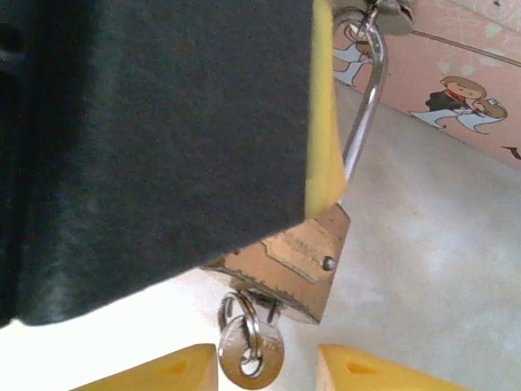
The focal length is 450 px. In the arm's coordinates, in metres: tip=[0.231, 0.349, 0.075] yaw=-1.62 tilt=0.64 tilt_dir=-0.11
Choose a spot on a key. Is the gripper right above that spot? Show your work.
Key: pixel (248, 356)
Where the gripper would land: (268, 366)
Gap right in the image ≈ -0.004 m
Gap up in the image ≈ 0.004 m
Image right, in the arm's axes = (cos(yaw), sin(yaw)) = (cos(-1.62), sin(-1.62)) = (-0.049, -0.999)
Image up, in the arm's axes = (-sin(yaw), cos(yaw)) = (0.999, -0.049)
Move = gap right · image right + gap up · image up = -0.004 · (-0.049, -0.999) + 0.004 · (0.999, -0.049) = (0.004, 0.004) m
Target = tip + move = (0.231, 0.349) + (0.004, 0.004) = (0.235, 0.353) m
Distance to move = √(0.004² + 0.004²) = 0.006 m
Lined up (within 0.02 m)? 0.006 < 0.02, so yes
